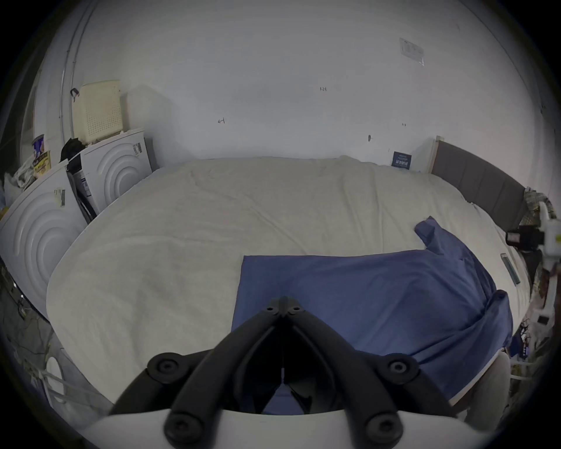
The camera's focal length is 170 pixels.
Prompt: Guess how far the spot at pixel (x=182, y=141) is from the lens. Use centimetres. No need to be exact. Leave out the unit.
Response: 98

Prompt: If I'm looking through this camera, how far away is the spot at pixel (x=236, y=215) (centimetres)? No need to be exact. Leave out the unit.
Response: 44

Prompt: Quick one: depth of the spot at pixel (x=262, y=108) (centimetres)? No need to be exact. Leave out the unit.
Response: 86

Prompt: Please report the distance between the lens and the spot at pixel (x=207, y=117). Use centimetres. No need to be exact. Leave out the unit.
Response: 89

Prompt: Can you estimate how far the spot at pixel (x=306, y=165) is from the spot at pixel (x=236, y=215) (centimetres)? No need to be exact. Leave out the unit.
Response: 52

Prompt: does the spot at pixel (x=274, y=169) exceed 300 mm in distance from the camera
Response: Yes

